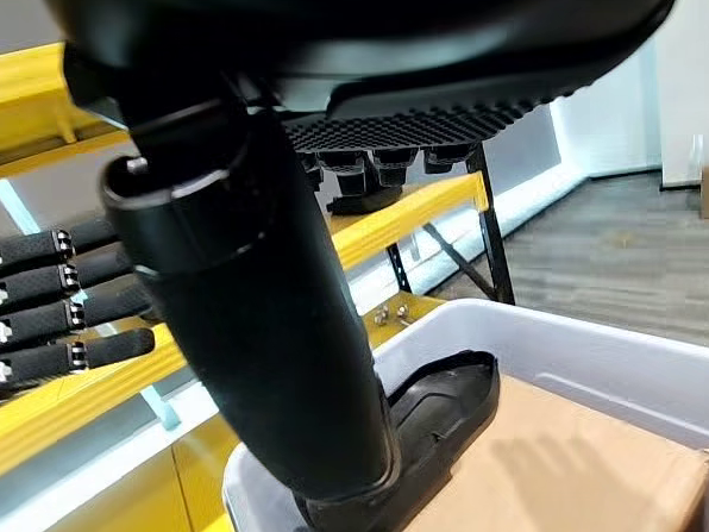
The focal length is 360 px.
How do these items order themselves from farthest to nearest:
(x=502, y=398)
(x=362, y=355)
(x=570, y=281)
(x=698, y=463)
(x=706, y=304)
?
1. (x=570, y=281)
2. (x=706, y=304)
3. (x=502, y=398)
4. (x=698, y=463)
5. (x=362, y=355)

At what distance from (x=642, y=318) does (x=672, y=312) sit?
75 mm

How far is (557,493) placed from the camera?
331 millimetres

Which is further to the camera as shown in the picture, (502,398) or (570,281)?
(570,281)

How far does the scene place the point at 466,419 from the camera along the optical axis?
1.332 ft

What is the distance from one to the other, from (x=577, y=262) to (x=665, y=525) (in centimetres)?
138.5

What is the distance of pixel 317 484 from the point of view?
81mm

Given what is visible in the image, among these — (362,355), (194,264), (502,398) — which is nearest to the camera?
(194,264)

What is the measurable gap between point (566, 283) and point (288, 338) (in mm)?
1532

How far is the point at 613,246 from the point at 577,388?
1357 millimetres

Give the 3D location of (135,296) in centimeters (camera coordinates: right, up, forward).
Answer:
(-12.7, -1.8, 21.0)

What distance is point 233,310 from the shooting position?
0.060 m

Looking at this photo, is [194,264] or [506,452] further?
[506,452]

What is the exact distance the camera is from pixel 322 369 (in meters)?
0.069

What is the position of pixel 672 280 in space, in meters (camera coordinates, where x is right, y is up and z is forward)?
(1.033, -0.046, 1.147)

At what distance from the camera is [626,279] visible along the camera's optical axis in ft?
4.096

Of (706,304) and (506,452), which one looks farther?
(706,304)

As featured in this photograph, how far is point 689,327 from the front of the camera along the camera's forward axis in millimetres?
948

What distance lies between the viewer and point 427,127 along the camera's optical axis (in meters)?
0.072

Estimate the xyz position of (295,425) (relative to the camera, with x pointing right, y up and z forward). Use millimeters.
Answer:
(-12, -33, 73)

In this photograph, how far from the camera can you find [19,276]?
0.678 feet

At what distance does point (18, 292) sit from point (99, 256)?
4.6 centimetres

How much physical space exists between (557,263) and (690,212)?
0.566 meters
